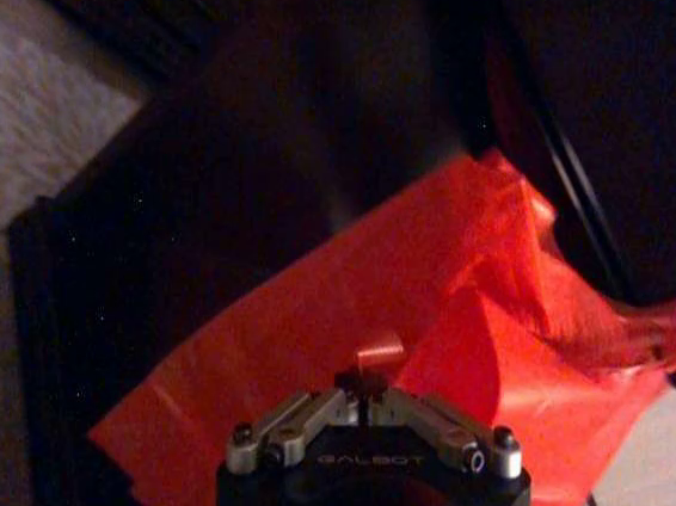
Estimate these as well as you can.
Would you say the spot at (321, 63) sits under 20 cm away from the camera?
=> No.
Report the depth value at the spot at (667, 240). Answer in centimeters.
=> 28.0 cm.
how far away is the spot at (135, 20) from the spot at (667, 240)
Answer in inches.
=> 35.4 in.
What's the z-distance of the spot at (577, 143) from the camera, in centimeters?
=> 30.5 cm.
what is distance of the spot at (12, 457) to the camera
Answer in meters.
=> 0.473 m.
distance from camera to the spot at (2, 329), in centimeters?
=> 51.4 cm.
